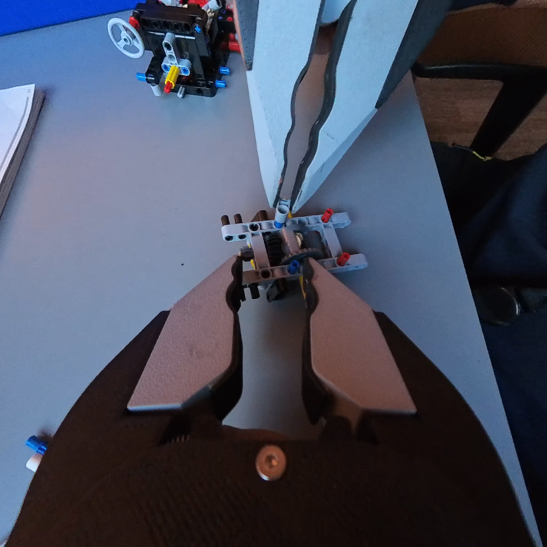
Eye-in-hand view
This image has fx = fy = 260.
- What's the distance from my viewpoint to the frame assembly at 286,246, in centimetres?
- Close to 15.5 cm.
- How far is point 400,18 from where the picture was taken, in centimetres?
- The camera is 11.0 cm from point 400,18.
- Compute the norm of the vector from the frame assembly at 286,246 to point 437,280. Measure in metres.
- It's about 0.106 m.
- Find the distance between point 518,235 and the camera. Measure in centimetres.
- The camera is 18.8 cm from point 518,235.
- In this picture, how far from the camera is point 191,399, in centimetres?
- It's about 6.3 cm away.
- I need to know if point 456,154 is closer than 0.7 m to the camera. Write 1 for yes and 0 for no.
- 1
